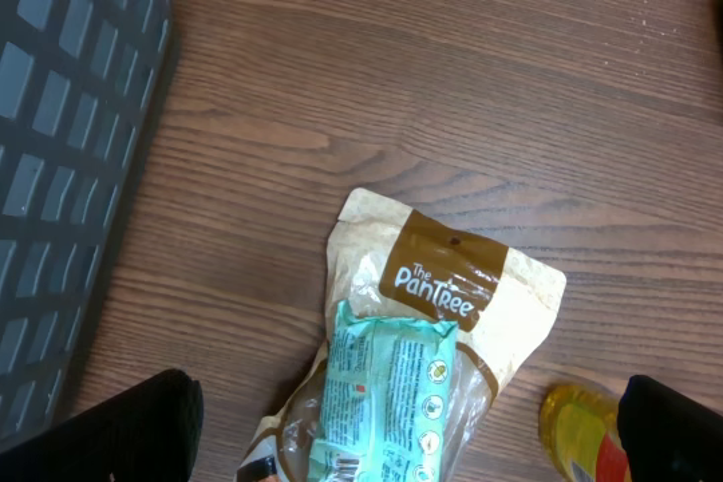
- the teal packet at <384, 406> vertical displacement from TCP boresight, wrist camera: Down 116 mm.
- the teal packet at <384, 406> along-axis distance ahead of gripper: 106 mm.
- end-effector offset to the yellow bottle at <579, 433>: Right 103 mm / down 139 mm / forward 108 mm.
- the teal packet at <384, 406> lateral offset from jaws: Left 10 mm.
